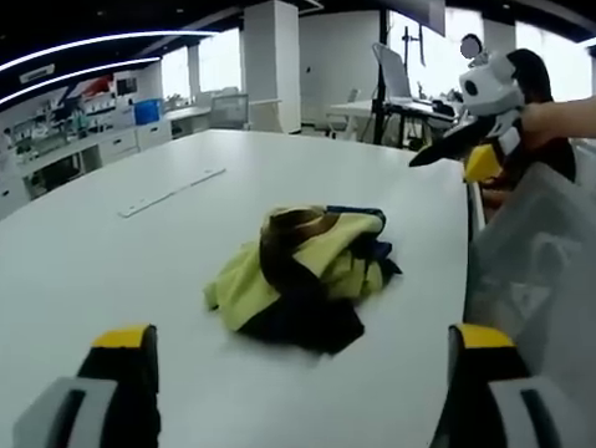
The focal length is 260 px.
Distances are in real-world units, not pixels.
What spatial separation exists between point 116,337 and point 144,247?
1.076 feet

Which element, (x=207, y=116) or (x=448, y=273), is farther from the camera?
(x=207, y=116)

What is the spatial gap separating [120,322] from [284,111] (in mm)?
4524

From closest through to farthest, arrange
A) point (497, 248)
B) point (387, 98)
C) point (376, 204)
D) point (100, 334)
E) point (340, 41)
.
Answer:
point (100, 334)
point (497, 248)
point (376, 204)
point (387, 98)
point (340, 41)

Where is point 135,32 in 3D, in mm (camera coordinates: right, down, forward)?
(-3199, -3700, 3330)

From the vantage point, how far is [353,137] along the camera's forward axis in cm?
252.2

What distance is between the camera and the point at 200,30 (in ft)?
14.438

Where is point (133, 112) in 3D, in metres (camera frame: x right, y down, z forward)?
(-1.765, -1.184, 2.226)

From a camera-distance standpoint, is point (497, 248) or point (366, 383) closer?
point (366, 383)

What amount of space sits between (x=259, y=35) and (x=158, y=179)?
433.7 centimetres

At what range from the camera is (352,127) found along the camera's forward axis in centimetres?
248.7

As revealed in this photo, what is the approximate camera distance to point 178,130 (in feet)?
9.457

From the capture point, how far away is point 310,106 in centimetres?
489.6

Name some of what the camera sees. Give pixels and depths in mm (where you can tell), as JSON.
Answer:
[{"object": "thin pale strip", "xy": [171, 191], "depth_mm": 550}, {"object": "white column", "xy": [270, 64], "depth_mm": 3814}, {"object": "crumpled garment", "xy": [307, 269], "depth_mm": 223}, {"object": "white table", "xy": [77, 288]}]

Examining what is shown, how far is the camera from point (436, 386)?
16.9 cm

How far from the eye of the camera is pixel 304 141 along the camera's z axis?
35.90 inches

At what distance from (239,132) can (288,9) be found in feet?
13.502

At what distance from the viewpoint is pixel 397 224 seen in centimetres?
40.4
